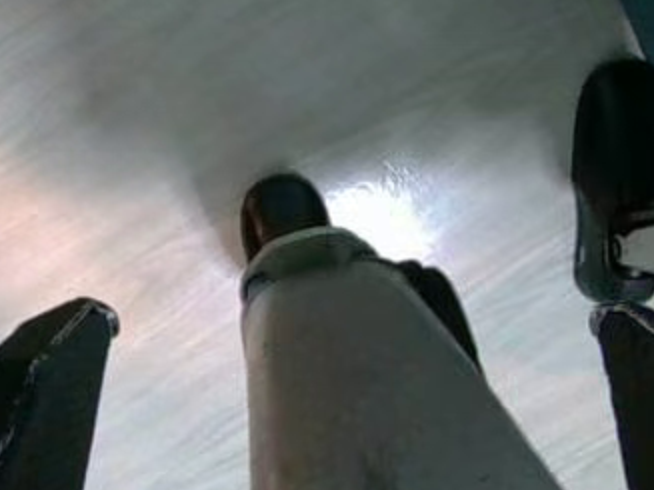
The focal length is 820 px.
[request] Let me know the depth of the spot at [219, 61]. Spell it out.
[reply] Five hundred eighty-eight millimetres.
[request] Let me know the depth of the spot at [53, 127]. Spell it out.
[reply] Five hundred seventy-eight millimetres.
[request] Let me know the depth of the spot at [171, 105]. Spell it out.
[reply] Five hundred eighty-nine millimetres.
